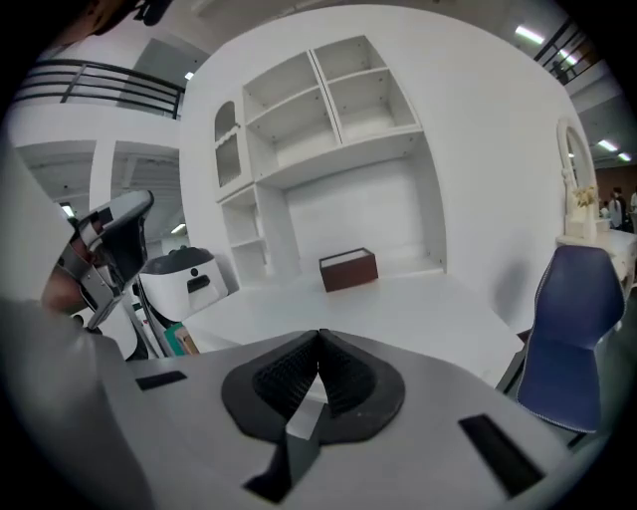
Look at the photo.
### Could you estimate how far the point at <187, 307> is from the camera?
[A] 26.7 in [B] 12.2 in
[A]

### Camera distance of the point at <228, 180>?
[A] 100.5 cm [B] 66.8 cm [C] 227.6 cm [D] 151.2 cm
[B]

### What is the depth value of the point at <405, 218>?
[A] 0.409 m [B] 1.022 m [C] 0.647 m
[C]

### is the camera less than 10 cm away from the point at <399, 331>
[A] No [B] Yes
[A]

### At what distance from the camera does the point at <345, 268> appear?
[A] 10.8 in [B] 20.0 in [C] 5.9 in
[B]

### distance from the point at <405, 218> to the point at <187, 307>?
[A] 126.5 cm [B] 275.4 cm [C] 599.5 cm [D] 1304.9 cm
[A]

